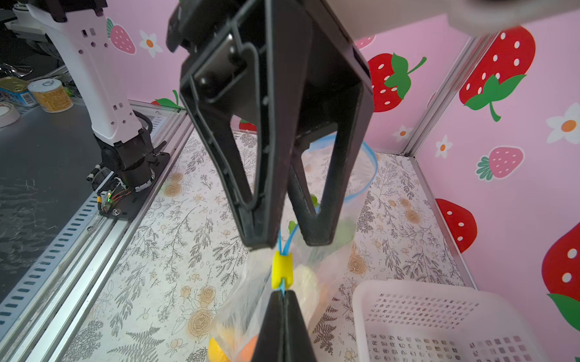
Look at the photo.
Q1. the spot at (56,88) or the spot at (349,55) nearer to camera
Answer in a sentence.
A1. The spot at (349,55) is closer to the camera.

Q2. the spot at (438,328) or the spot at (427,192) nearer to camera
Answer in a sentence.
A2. The spot at (438,328) is closer to the camera.

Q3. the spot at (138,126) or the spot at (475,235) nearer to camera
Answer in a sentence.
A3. The spot at (138,126) is closer to the camera.

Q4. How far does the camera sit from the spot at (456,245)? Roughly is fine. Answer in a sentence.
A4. The camera is 557 mm from the spot at (456,245).

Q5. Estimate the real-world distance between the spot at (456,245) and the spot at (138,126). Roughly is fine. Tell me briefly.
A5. Somewhere around 767 mm.

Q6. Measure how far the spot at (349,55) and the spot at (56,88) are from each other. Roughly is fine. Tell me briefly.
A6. Looks like 897 mm.

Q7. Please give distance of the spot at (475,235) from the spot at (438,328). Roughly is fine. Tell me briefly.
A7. About 241 mm.

